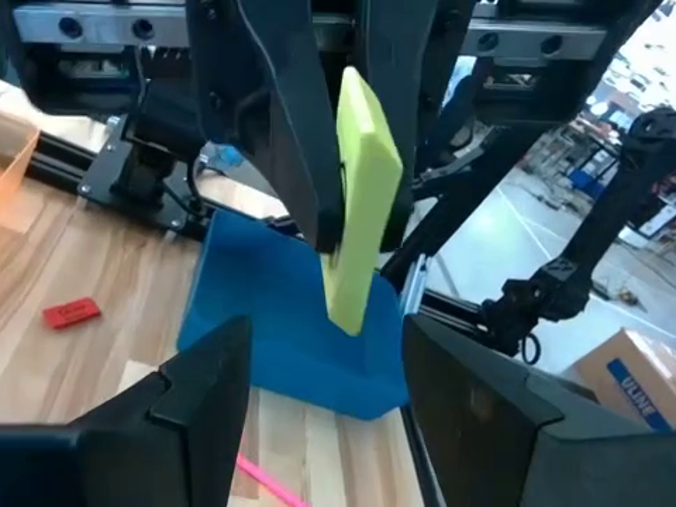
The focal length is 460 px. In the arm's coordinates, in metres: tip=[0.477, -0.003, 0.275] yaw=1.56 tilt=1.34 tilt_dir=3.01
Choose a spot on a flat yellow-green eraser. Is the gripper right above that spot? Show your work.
Flat yellow-green eraser: pixel (358, 197)
Going straight down, the gripper lands at: (335, 337)
Offset right in the picture ≈ -0.014 m, after correcting for the viewing angle (in raw pixels, the point is right of the landing spot)
Offset up in the picture ≈ 0.000 m
Picture right, in the arm's axes = (cos(yaw), sin(yaw)) = (cos(1.56), sin(1.56)) = (0.011, 1.000)
Picture up, in the arm's axes = (-sin(yaw), cos(yaw)) = (-1.000, 0.011)
Move = offset right × picture right + offset up × picture up = -0.014 × (0.011, 1.000) + 0.000 × (-1.000, 0.011) = (0.000, -0.014) m
Target = tip + move = (0.477, -0.003) + (0.000, -0.014) = (0.477, -0.017) m
Distance to move = √(0.000² + (-0.014)²) = 0.014 m
Lined up (within 0.02 m)? 0.014 < 0.02, so yes
